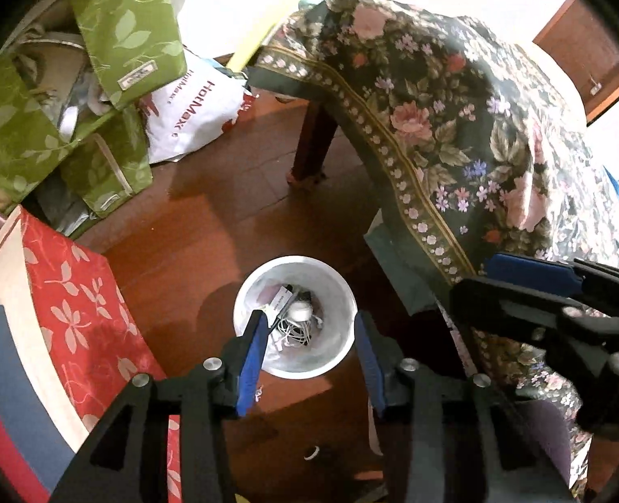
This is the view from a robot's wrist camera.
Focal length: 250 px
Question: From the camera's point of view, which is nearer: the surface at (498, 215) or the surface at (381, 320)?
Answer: the surface at (498, 215)

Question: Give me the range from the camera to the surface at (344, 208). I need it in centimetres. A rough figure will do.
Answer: 65 centimetres

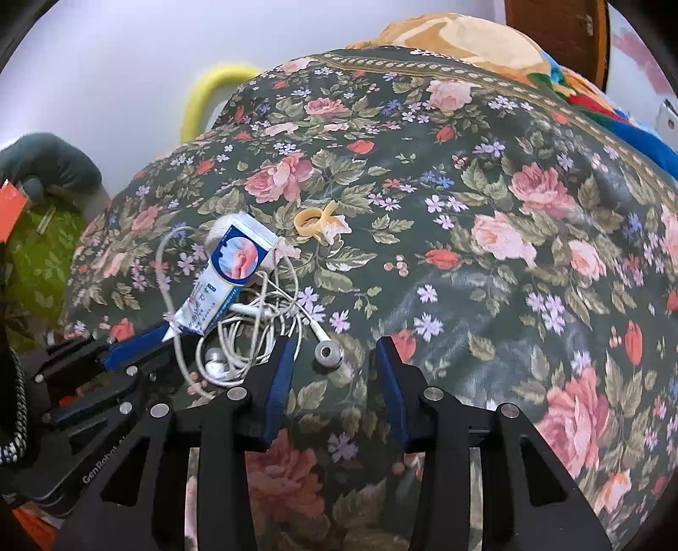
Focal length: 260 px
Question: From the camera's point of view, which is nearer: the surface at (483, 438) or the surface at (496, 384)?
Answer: the surface at (483, 438)

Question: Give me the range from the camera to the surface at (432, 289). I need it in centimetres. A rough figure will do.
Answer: 14 centimetres

